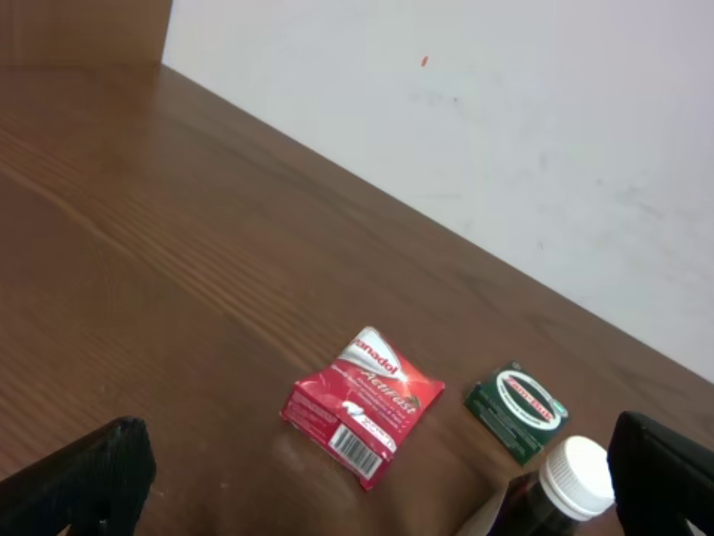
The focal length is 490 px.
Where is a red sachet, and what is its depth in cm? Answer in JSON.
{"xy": [365, 405], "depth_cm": 28.4}
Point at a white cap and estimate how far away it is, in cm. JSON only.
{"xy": [567, 484], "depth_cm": 20.3}
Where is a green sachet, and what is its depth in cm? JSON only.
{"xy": [518, 408], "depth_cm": 35.6}
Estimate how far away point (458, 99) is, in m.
0.571
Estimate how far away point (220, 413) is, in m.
0.286
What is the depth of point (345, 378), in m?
0.295
